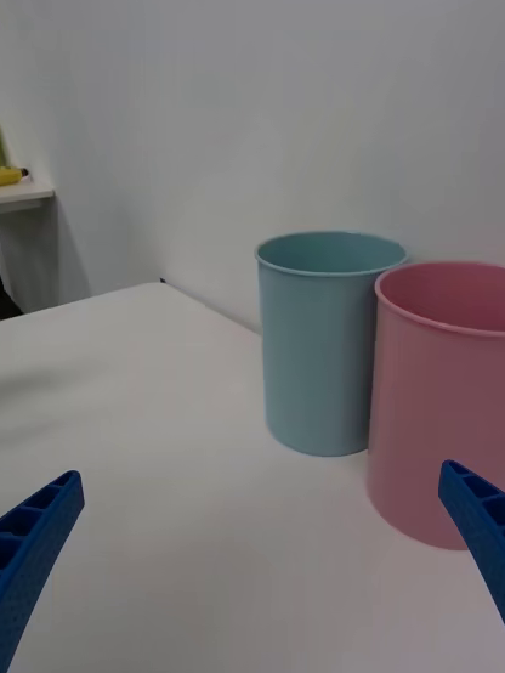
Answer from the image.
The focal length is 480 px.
Input: Based on this photo, what's the distance between the shelf at (3, 190) and the spot at pixel (176, 259)? (Unit: millimetres)
Output: 1000
Input: Between the light blue bin at (324, 354) and the spot at pixel (497, 123), what's the distance? (Unit: millimetres)
Output: 266
Input: Checking: how far is the light blue bin at (324, 354) from my camera right now? (Unit: millimetres)
Output: 485
Input: How far is the shelf at (3, 190) from where the picture was taken? (Unit: millimetres)
Output: 1661
Input: How far into the scene is the spot at pixel (267, 358), counting from the camera? (Unit: millimetres)
Output: 547
Input: distance the spot at pixel (267, 358) and the spot at pixel (174, 468)
(Unit: millimetres)
Output: 163
Input: Looking at this photo, is the spot at pixel (174, 468) or the spot at pixel (159, 310) farther from where the picture was taken?
Output: spot at pixel (159, 310)
